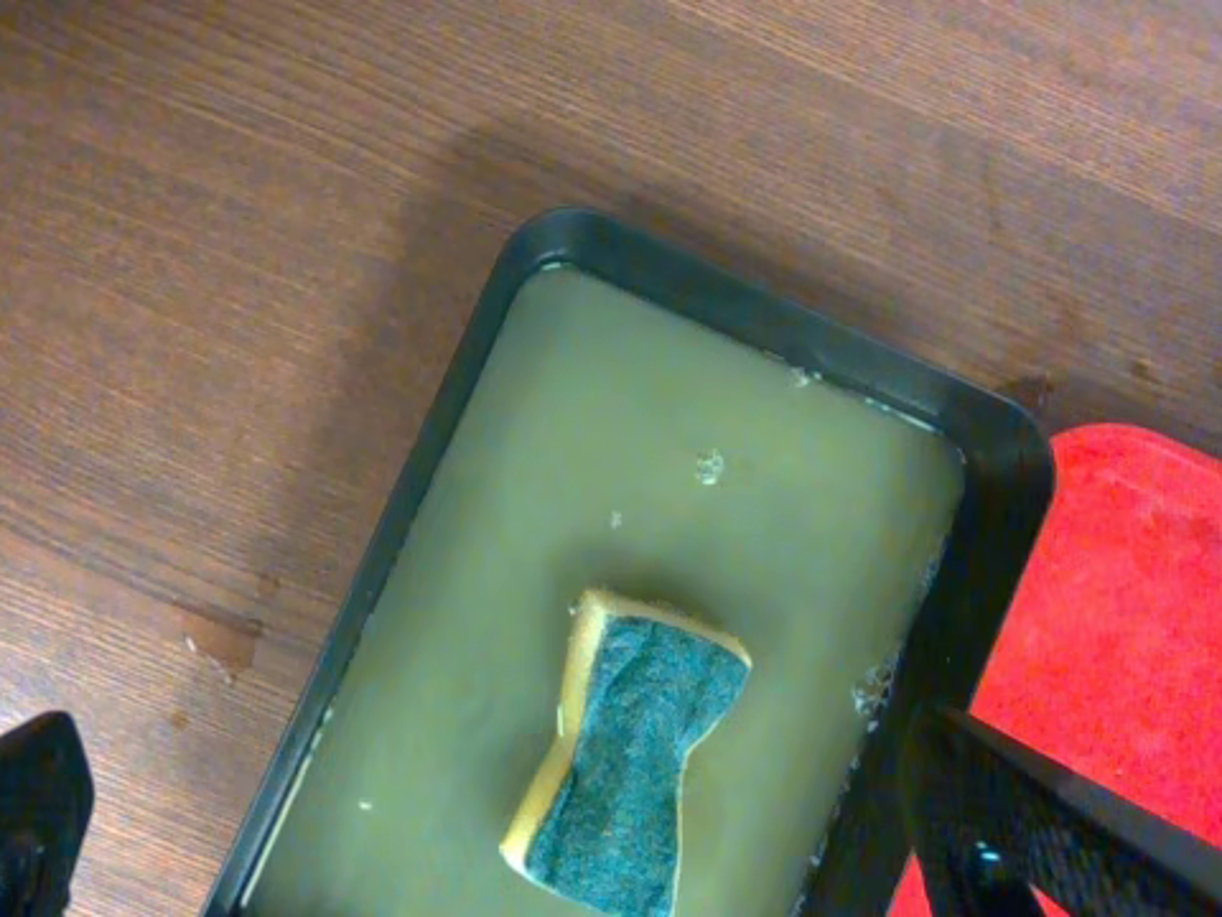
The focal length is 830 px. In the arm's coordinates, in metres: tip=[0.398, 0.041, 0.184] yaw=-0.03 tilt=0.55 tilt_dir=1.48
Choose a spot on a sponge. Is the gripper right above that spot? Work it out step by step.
Sponge: at (655, 678)
Spot straight below the gripper: (476, 608)
Error right in the picture ≈ 0.056 m
Error up in the picture ≈ -0.019 m
Picture right, in the arm's axes = (cos(yaw), sin(yaw)) = (cos(-0.03), sin(-0.03)) = (1.000, -0.030)
Picture up, in the arm's axes = (-sin(yaw), cos(yaw)) = (0.030, 1.000)
Move = error right · picture right + error up · picture up = 0.056 · (1.000, -0.030) + (-0.019) · (0.030, 1.000) = (0.055, -0.021) m
New position = tip + move = (0.398, 0.041) + (0.055, -0.021) = (0.453, 0.020) m
Length of the move = √(0.055² + (-0.021)²) = 0.059 m
Lined up (within 0.02 m)? 0.059 ≥ 0.02, so no
